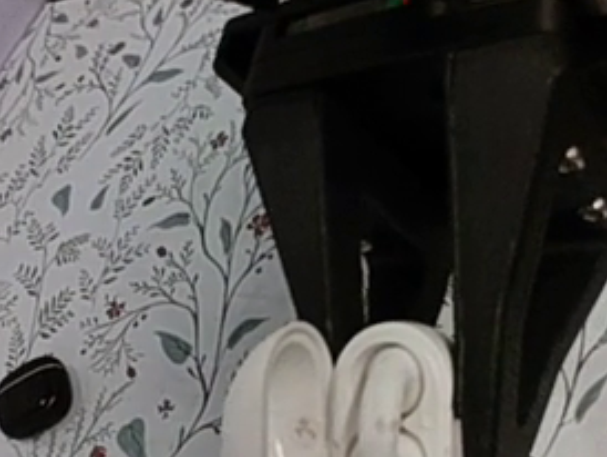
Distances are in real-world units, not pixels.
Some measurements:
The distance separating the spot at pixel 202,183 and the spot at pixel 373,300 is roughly 34.6 centimetres.
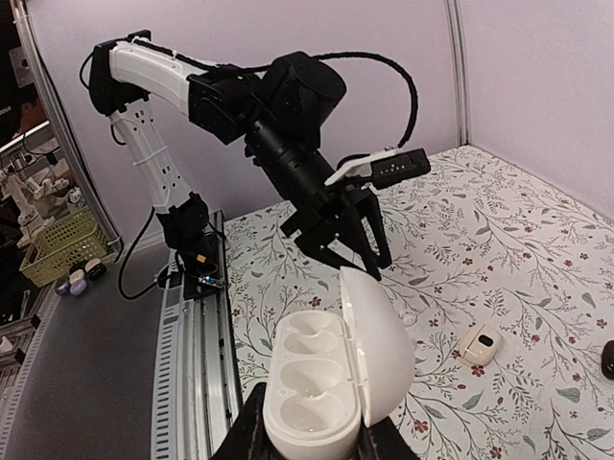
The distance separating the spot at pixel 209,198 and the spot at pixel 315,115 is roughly 57.8 centimetres.
